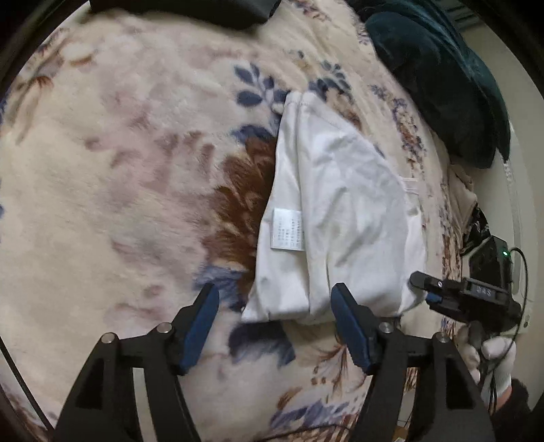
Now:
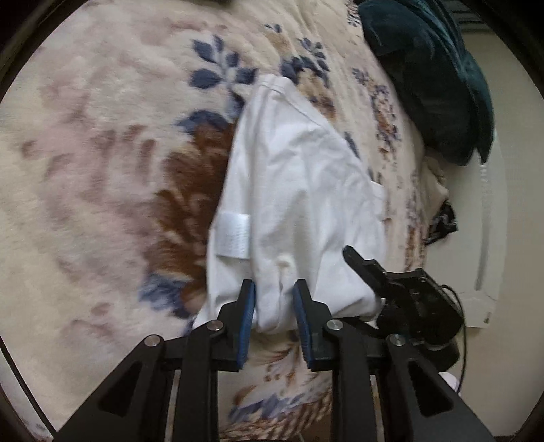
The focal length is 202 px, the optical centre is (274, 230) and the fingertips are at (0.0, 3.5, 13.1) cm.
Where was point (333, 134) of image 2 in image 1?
[360, 139]
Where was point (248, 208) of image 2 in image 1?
[298, 205]
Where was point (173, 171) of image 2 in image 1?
[230, 171]
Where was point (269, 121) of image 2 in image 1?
[306, 131]
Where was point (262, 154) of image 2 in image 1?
[306, 158]
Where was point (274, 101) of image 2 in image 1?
[306, 114]
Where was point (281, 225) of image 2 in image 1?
[325, 218]
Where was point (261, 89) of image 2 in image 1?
[292, 104]
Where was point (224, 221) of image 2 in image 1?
[278, 216]
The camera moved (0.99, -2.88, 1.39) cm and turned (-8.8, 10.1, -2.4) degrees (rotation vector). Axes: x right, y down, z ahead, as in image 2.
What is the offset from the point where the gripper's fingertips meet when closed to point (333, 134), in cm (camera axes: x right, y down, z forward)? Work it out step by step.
Same point in image 1: (360, 139)
Lens distortion: large, but it mostly cancels out here
With the camera's turn undone = (360, 139) rotated by (8.8, -10.1, 2.4) degrees = (330, 109)
Disparity in y = 109 - 134 = -25 px
Pixels from centre = 109 - 230 = -121 px
Depth = (focal length · move down - pixels from centre · move ahead) / disparity = (202 · (-2.88) - (-121) · 1.39) / (-25) = (-581.76 - (-168.19)) / (-25) = -413.57 / (-25) = 16.5 cm
Right of the camera ≈ 5.4 cm
Down from the camera ≈ -8.7 cm
Offset = (right, down, depth) - fingertips = (5.4, -8.7, 16.5) - (0.0, 3.5, 13.1) = (5.4, -12.2, 3.4) cm
Would the fingertips close on that exact spot? no
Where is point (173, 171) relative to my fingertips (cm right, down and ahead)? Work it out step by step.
Same point in image 1: (230, 171)
Lens distortion: too large to triangulate
Depth ≈ 11.4 cm
Right of the camera ≈ -6.5 cm
Down from the camera ≈ -3.8 cm
Offset = (right, down, depth) - fingertips = (-6.5, -3.8, 11.4) - (0.0, 3.5, 13.1) = (-6.5, -7.3, -1.7) cm
Would the fingertips close on that exact spot? no
